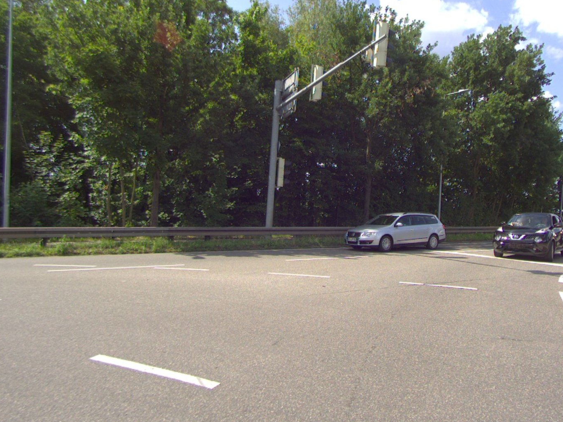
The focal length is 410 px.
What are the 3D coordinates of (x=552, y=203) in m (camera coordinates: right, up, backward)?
(29.66, 0.76, -43.28)

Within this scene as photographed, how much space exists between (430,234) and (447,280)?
893cm

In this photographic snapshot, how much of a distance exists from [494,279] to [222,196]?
1626 cm

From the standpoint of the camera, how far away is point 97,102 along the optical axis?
15.1 metres

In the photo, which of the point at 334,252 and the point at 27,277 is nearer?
the point at 27,277

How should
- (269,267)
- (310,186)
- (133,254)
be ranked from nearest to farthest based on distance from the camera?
(269,267) < (133,254) < (310,186)

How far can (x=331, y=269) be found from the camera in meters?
9.65

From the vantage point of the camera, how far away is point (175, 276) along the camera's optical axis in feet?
27.2

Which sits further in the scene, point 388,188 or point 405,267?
point 388,188

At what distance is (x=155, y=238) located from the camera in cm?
1410

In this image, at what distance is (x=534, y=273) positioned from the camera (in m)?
9.55

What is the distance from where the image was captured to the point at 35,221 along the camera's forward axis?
15.9 m

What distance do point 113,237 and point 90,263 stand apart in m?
6.32

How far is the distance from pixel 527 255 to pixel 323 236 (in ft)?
25.0

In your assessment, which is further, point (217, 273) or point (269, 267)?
point (269, 267)

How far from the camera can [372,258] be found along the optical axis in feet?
39.0

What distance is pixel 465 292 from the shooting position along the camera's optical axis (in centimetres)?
717

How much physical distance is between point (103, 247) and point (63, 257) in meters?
1.80

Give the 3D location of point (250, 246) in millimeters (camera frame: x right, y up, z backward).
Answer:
(-1145, -1288, -15205)

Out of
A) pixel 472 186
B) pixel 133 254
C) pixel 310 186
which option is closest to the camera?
pixel 133 254

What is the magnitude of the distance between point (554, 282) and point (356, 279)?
430cm

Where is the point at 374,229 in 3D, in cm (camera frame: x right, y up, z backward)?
(363, -68, -1554)

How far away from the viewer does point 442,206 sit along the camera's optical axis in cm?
2786
